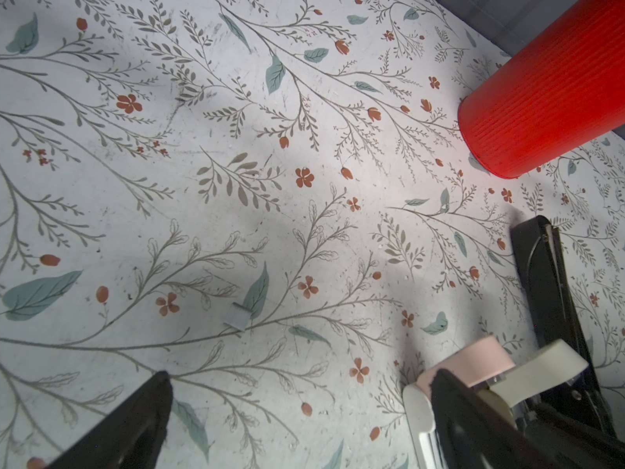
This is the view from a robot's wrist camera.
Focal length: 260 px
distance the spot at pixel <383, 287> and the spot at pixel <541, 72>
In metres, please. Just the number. 0.219
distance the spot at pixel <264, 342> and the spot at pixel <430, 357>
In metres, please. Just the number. 0.128
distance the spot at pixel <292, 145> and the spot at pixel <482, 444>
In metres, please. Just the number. 0.193
